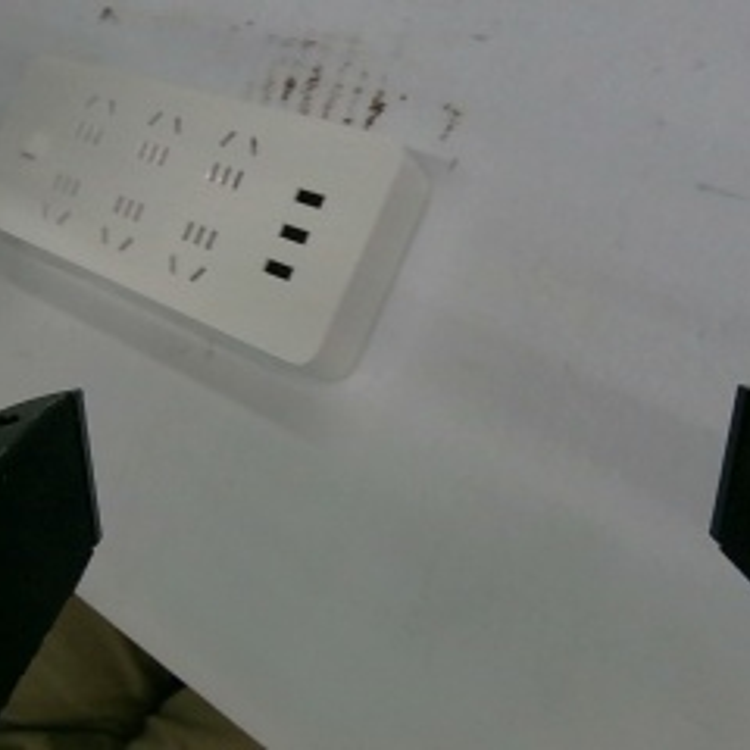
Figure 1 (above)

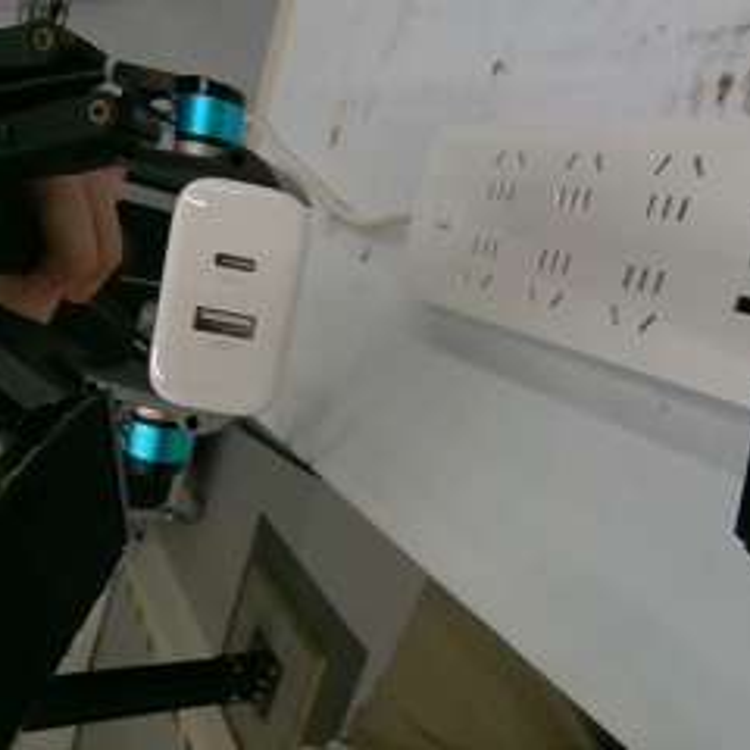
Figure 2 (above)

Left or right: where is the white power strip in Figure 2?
Right
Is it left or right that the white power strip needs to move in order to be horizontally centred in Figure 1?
Right
